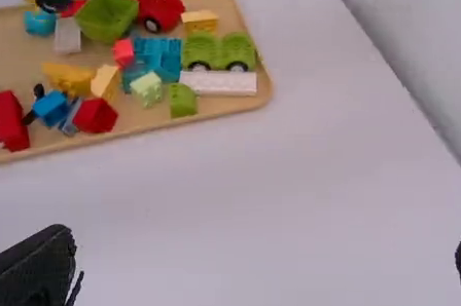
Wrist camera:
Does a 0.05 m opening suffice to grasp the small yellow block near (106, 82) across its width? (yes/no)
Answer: yes
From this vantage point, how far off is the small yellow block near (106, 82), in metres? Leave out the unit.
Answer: 0.467
